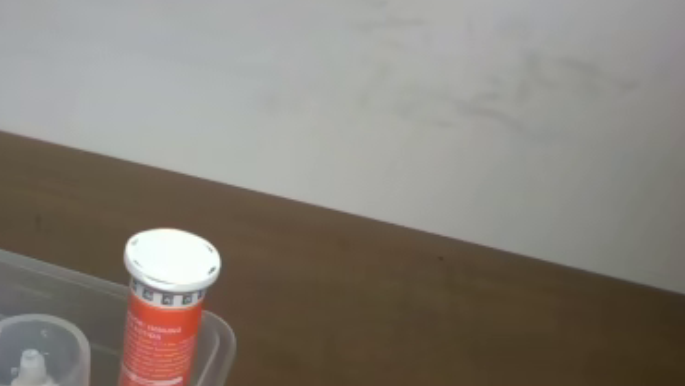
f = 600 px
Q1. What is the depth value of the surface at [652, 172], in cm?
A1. Its depth is about 64 cm.

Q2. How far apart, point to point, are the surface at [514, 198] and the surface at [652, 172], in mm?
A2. Somewhere around 131 mm.

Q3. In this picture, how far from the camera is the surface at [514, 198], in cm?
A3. Its depth is about 65 cm.

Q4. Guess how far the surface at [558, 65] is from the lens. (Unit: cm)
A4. 61 cm.

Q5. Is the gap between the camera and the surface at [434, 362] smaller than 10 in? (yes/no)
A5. No.

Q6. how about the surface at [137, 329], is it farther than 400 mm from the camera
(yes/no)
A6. No.

